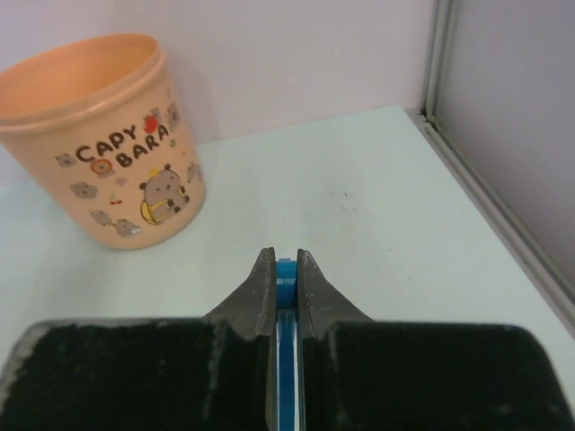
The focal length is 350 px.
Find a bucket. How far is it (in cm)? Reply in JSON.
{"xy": [92, 121], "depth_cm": 37.4}
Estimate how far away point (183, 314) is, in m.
0.443
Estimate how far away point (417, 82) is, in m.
0.684
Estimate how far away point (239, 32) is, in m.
0.577
